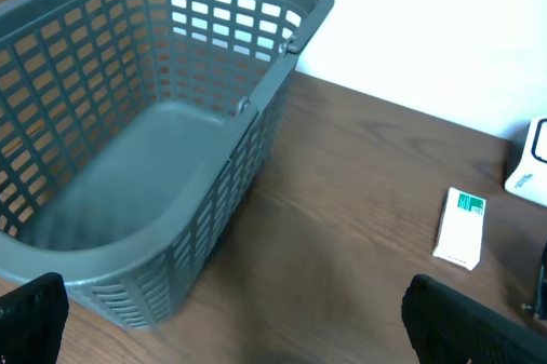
Q: Sideways, where's the basket seen at (25, 82) compared to the fingertips?
(1) 9.1 inches to the left (2) 9.1 inches to the right
A: 1
Q: What's the depth to the basket seen at (25, 82)?
(1) 15.2 inches (2) 3.5 inches (3) 7.2 inches (4) 1.6 inches
A: 1
